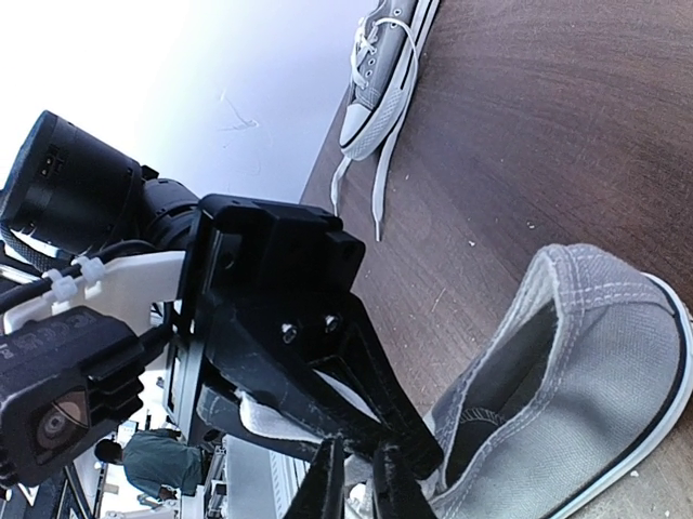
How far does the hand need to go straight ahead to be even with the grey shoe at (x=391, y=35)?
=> 13.8 in
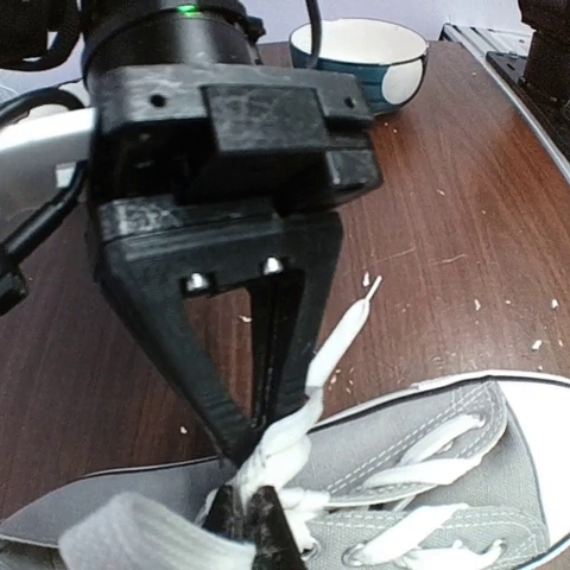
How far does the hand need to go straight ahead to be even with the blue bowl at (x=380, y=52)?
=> 11.8 in
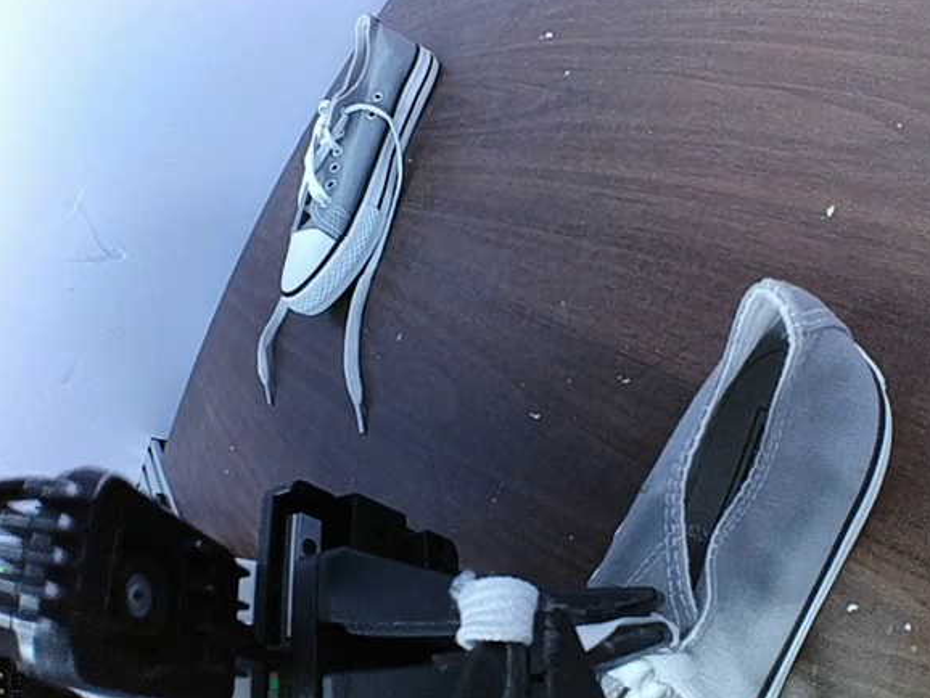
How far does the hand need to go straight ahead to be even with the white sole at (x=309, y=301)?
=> 11.0 in
